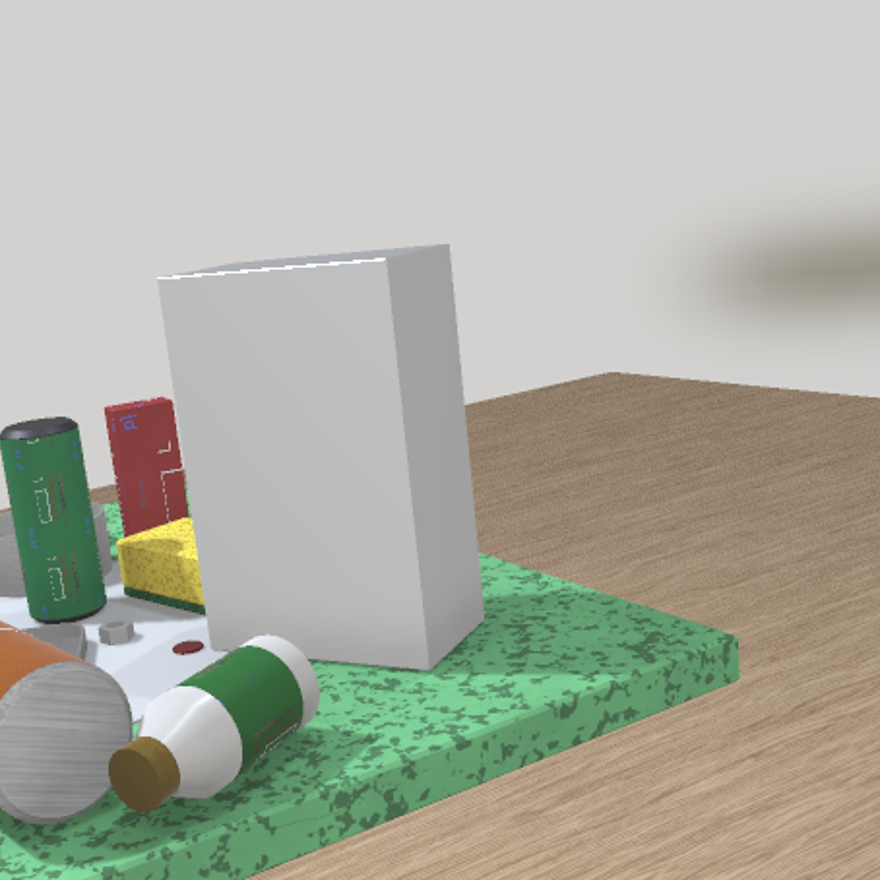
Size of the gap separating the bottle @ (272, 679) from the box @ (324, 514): 8.2 cm
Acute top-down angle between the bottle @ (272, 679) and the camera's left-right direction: 63 degrees
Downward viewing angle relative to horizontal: 12 degrees
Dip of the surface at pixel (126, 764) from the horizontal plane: 90 degrees
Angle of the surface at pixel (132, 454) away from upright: 0 degrees
